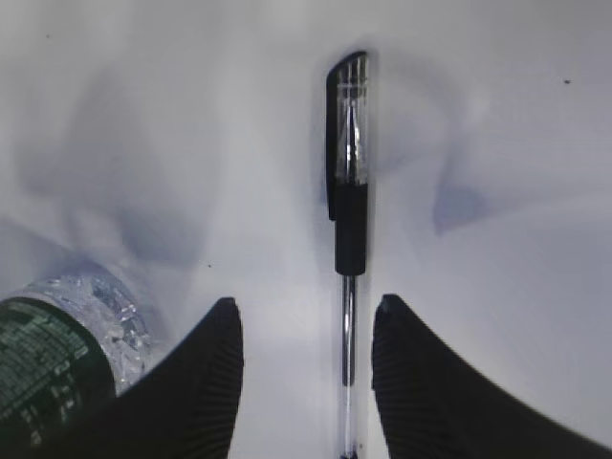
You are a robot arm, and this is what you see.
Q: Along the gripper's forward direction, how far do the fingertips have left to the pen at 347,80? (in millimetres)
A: 43
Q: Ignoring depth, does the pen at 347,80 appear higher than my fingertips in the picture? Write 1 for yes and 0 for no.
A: 1
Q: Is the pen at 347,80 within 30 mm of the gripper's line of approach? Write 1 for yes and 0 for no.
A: 0
